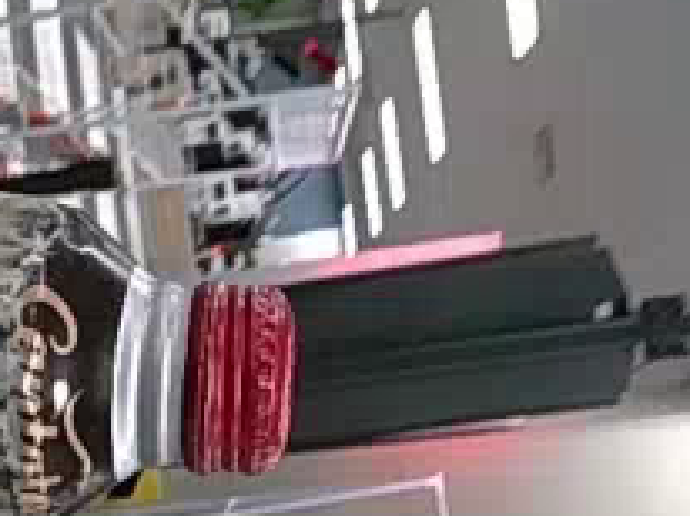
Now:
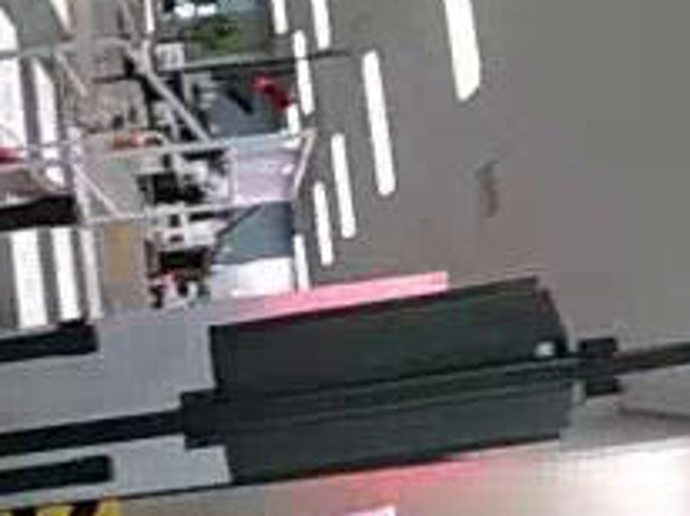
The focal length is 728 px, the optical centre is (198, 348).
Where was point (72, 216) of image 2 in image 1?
[115, 179]
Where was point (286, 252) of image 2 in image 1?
[335, 223]
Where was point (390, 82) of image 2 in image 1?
[442, 40]
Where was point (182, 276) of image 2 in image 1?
[228, 248]
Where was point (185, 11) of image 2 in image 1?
out of view
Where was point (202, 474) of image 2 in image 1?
hidden
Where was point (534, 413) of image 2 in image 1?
[593, 375]
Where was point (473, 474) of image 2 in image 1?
[527, 442]
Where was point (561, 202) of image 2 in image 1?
[624, 161]
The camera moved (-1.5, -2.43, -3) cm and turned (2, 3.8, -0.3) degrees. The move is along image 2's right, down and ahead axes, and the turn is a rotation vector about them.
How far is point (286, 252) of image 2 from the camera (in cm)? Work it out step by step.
Same point in image 1: (335, 223)
Lens distortion: small
With the camera's turn undone = (335, 223) rotated by (-2, -3.8, 0.3) degrees = (286, 251)
Shift in y = 251 - 252 = -1 px, too small to triangulate
Depth by eye ~ 764.1 cm
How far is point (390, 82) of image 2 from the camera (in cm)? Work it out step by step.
Same point in image 1: (442, 40)
Lens distortion: small
With the camera's turn undone = (442, 40) rotated by (-2, -3.8, 0.3) degrees = (388, 76)
Shift in y = 76 - 82 = -6 px, too small to triangulate
Depth by eye ~ 561.4 cm
